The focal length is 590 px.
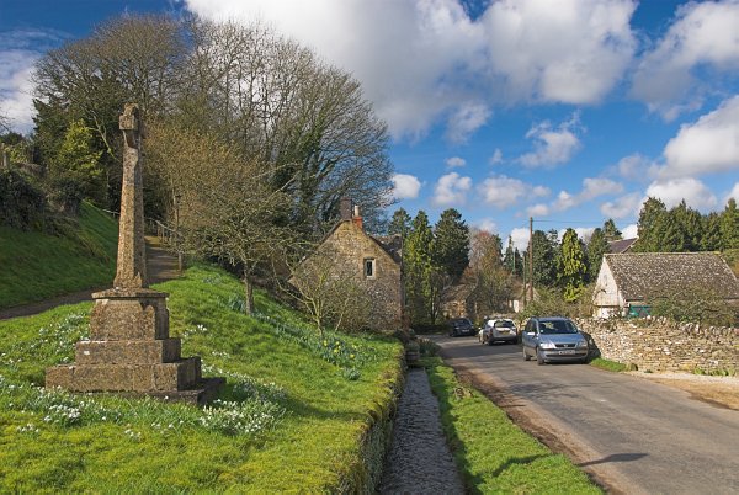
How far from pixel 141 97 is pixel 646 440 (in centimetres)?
4113

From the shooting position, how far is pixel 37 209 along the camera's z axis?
78.6 feet

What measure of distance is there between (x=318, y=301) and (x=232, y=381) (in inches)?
434

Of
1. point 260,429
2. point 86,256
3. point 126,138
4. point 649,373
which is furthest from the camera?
point 86,256

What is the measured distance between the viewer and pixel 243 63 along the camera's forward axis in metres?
40.6

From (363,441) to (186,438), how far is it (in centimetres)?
209

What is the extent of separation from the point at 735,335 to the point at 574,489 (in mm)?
13901

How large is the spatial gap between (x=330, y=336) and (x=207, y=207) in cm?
705

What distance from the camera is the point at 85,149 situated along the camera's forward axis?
3950cm

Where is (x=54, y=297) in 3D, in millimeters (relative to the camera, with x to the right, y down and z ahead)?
(-9870, 1565, 18469)

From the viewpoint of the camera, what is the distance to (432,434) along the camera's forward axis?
11867 millimetres

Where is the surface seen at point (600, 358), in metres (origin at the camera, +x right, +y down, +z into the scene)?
(8.69, 4.19, 22.16)

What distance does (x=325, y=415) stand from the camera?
852 centimetres

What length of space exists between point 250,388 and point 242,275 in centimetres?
2571

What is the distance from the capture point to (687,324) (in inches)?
751

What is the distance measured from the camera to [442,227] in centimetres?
7719

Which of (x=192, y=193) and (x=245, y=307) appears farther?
(x=192, y=193)

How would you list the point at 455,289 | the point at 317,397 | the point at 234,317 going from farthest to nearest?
the point at 455,289
the point at 234,317
the point at 317,397

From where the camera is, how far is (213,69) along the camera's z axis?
40500 mm

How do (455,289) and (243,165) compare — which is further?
(455,289)

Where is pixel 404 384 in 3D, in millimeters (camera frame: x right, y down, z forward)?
(1095, 4286, 18375)

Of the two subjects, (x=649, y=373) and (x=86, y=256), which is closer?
(x=649, y=373)

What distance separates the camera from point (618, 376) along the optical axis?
18.6 meters
